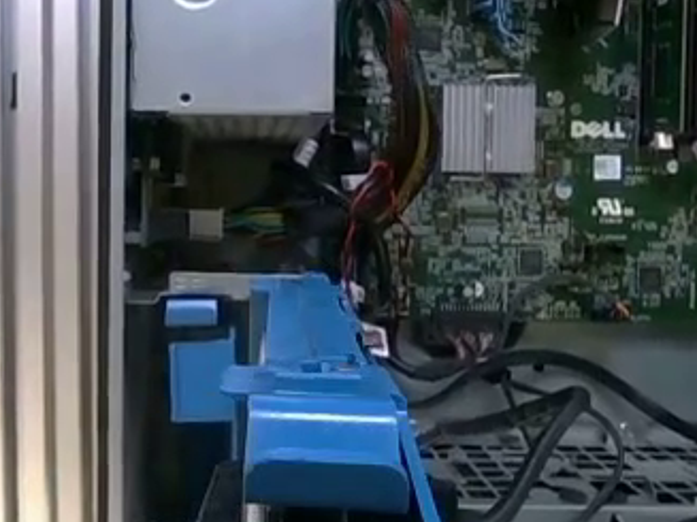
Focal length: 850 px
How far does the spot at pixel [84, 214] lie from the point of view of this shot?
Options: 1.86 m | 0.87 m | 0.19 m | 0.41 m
0.41 m
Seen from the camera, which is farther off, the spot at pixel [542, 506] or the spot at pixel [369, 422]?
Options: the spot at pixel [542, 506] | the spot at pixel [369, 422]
the spot at pixel [542, 506]
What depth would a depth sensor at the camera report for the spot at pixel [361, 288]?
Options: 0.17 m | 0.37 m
0.37 m
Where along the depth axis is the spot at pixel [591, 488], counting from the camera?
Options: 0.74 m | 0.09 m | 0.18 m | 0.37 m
0.37 m
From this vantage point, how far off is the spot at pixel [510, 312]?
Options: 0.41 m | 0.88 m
0.41 m
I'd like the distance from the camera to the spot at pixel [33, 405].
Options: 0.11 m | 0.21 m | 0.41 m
0.41 m
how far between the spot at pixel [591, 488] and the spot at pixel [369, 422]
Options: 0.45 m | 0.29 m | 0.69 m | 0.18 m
0.29 m
